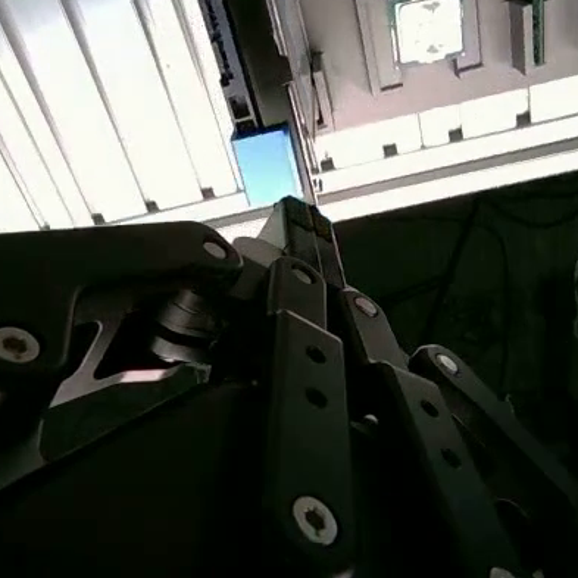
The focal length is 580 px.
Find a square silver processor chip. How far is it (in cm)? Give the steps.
Location: (427, 15)
Opposite edges: (393, 27), (460, 21)
Size in the image = √((460 − 393)² + (27 − 21)²) = 67 px
Physical size ≈ 3.5 cm
Depth = focal length × physical size / size in the image = 580 × 3.5 / 67 = 30.3 cm
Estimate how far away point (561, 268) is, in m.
1.340
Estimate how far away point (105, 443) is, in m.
0.072
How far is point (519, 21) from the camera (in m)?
0.290
